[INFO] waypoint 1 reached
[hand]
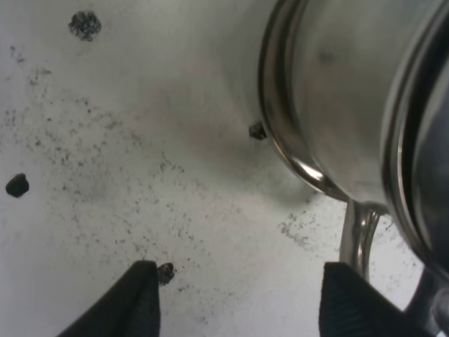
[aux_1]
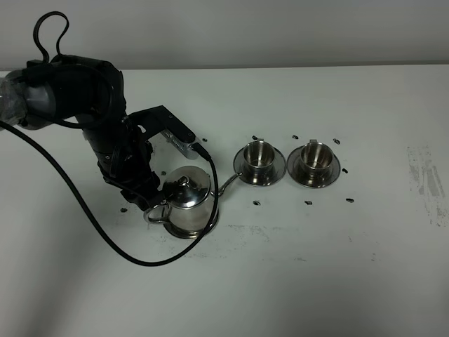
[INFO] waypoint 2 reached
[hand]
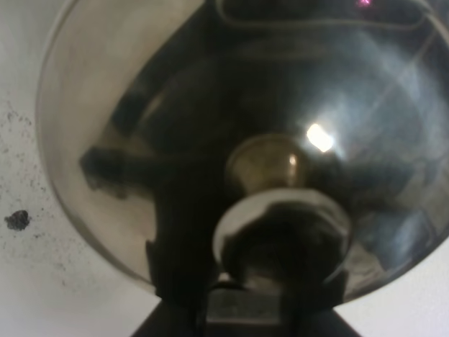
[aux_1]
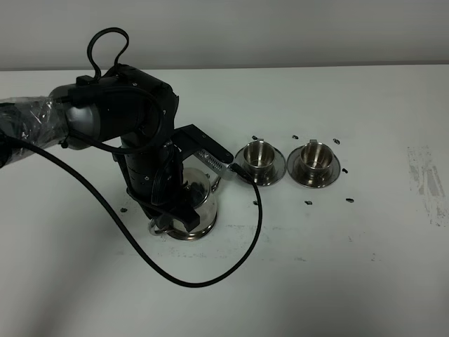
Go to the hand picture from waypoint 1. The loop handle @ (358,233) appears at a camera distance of 6.6 in.
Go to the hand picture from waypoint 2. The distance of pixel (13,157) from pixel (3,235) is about 1.5 in.
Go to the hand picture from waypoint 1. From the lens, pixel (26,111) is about 5.9 in away.
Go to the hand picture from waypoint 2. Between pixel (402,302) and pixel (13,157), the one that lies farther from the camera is pixel (402,302).
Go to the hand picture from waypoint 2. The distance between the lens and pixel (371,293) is 8.0 in.
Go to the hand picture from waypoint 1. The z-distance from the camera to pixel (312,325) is 7.3 in.
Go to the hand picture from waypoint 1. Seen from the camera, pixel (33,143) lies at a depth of 6.1 in.
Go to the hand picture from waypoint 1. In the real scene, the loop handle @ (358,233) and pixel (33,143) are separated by 4.9 in, point to point.
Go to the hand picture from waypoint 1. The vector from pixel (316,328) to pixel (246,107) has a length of 4.0 in.
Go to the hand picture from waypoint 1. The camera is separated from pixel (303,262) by 6.9 in.
